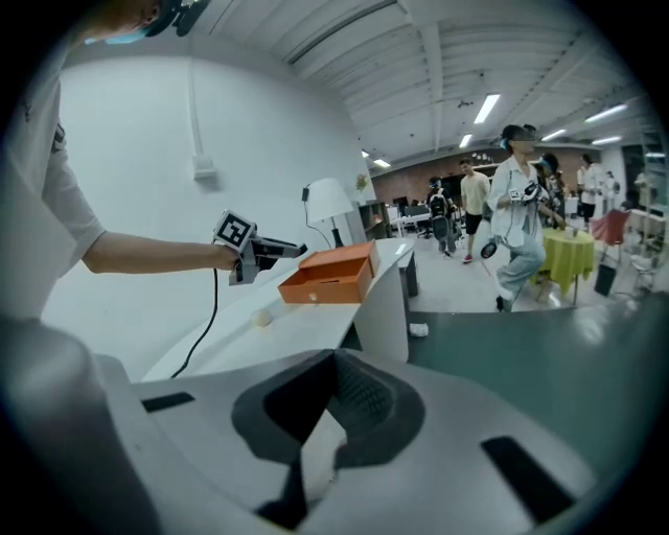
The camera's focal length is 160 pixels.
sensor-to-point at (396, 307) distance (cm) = 69.9
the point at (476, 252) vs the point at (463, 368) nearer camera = point at (463, 368)
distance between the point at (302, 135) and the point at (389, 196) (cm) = 456.2
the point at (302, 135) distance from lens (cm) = 94.7
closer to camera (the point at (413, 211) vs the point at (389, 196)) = point at (413, 211)
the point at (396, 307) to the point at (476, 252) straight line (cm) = 280.3
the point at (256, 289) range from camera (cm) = 66.5
